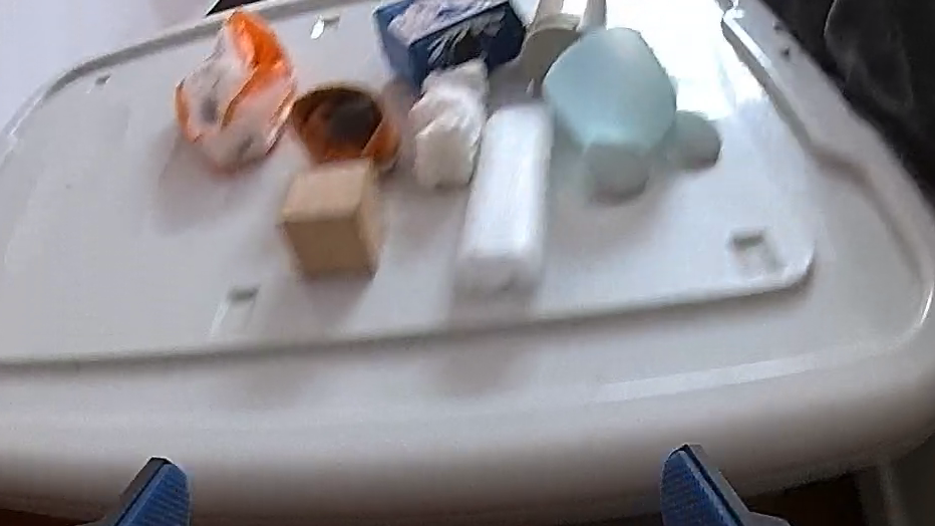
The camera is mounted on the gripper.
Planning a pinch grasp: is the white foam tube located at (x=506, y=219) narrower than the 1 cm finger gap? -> Nope
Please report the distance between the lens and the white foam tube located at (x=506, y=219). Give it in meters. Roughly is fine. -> 0.24 m
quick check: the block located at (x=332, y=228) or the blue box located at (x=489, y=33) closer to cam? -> The block
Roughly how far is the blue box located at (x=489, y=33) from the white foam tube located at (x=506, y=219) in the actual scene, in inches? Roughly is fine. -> 6 in
